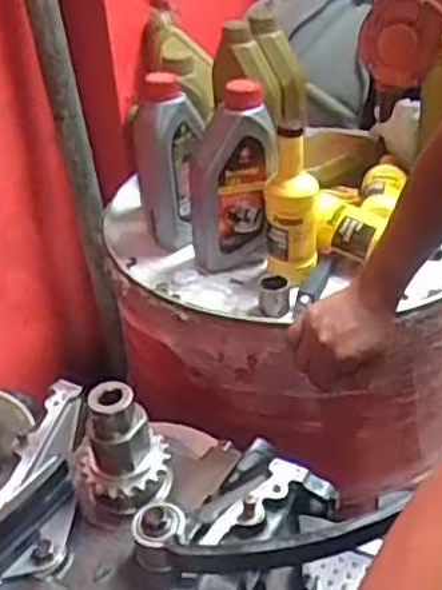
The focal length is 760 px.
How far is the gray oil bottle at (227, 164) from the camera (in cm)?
94.7
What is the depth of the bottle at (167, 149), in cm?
99.3
